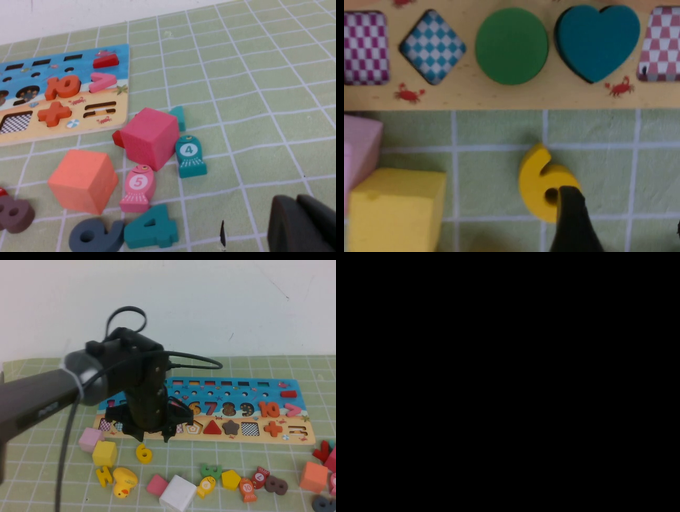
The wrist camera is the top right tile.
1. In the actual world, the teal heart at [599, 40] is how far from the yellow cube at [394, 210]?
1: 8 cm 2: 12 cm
2: 12 cm
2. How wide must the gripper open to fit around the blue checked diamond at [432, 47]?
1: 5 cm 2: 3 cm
2: 3 cm
